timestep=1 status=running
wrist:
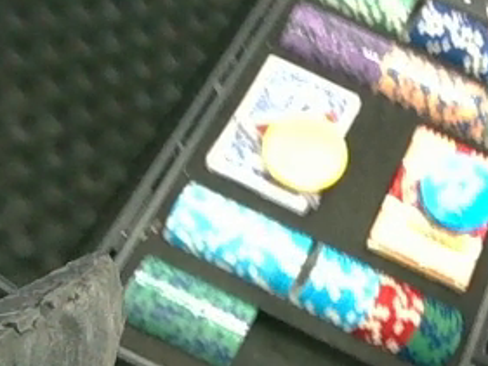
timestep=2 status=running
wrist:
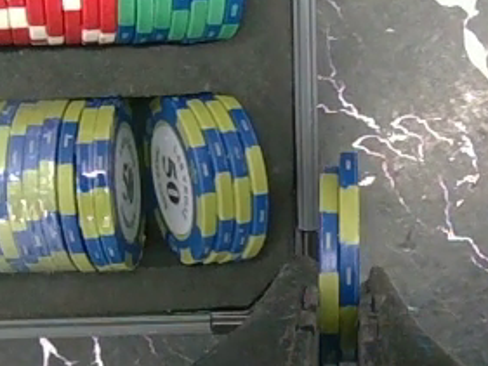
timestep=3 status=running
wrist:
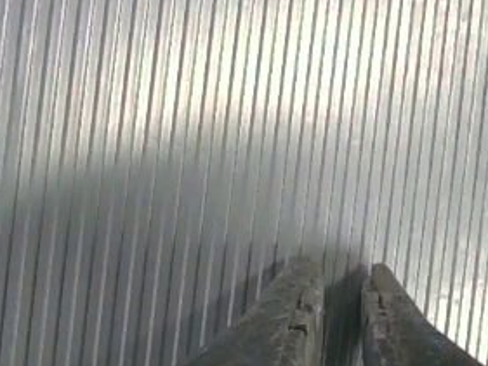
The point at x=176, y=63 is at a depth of 0.15 meters.
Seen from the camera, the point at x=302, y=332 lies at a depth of 0.11 meters.
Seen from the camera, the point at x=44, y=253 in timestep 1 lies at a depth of 0.43 meters.
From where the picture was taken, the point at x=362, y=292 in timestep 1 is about 0.42 meters away.
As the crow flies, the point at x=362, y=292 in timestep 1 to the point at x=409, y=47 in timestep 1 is 0.18 meters.
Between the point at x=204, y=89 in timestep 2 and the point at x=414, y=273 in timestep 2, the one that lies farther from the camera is the point at x=414, y=273 in timestep 2.
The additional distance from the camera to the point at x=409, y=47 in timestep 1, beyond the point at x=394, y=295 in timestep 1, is 0.09 meters.
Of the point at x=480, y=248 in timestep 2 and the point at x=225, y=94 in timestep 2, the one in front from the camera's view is the point at x=225, y=94 in timestep 2.
